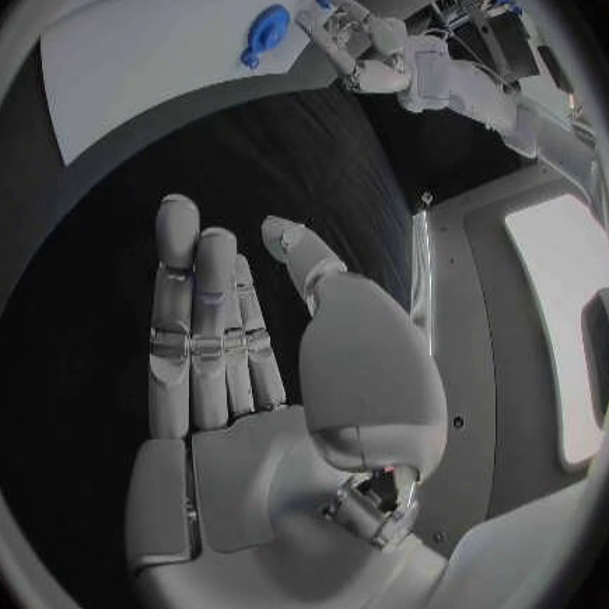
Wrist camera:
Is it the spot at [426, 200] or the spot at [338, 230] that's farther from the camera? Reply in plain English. The spot at [426, 200] lies farther out.
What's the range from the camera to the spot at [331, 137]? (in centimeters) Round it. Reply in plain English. It's about 118 centimeters away.
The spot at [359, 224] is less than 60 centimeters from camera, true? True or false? false
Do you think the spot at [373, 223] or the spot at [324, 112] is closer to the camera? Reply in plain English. Should be the spot at [324, 112].
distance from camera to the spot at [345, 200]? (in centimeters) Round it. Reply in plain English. That's 119 centimeters.
